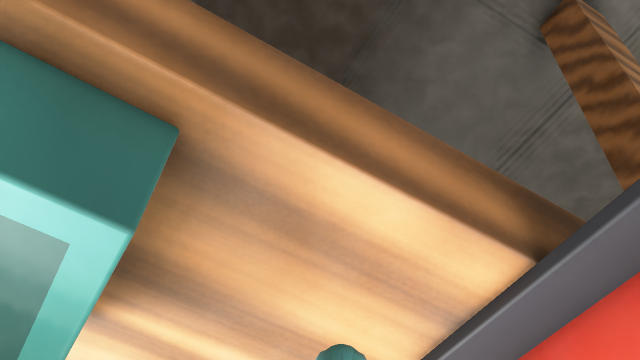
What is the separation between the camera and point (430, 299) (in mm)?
286

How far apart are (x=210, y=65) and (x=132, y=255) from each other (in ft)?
0.33

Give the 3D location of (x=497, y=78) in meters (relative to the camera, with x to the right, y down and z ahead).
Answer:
(0.307, -0.175, 1.050)

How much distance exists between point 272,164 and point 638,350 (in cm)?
16.0

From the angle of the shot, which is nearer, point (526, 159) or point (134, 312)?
point (134, 312)

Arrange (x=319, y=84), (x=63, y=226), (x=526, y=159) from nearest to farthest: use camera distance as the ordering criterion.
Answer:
(x=63, y=226) < (x=319, y=84) < (x=526, y=159)

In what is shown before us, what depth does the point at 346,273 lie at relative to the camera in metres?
0.28

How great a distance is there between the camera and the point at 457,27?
998 millimetres

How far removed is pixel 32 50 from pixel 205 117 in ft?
0.21

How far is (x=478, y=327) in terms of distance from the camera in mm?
282

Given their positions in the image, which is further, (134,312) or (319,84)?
(134,312)

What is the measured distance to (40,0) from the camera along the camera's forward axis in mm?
209

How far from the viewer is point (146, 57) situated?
219 millimetres

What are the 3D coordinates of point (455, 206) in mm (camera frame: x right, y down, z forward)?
(59, 11, 263)

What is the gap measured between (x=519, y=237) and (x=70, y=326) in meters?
0.19

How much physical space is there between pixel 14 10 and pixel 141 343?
0.18 meters

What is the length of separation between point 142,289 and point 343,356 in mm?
121

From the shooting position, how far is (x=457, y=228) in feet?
0.84

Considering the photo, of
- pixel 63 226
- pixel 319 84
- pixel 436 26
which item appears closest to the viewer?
pixel 63 226

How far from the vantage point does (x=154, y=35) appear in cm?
23.1

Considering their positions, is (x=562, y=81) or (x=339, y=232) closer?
(x=339, y=232)

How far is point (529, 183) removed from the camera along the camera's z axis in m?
1.18

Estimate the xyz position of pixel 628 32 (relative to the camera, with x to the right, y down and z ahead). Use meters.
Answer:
(0.500, -0.239, 0.984)
